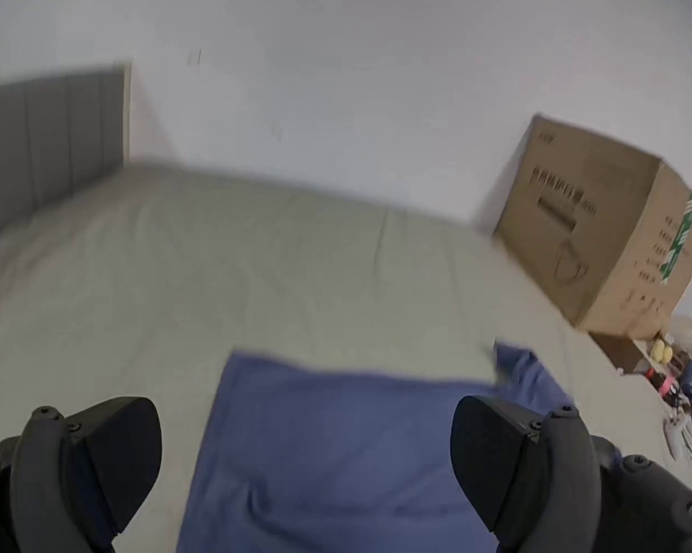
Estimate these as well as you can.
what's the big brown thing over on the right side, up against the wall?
a cardboard box
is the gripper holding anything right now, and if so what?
nothing, it looks empty
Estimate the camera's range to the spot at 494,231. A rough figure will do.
1219 millimeters.
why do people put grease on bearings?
it cuts down friction and wear so the parts turn smoothly and last longer.
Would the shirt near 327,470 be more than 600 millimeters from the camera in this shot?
No.
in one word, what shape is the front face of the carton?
rectangular
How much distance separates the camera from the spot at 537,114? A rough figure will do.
964 millimeters.
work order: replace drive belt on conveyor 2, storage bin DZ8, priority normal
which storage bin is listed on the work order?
DZ8
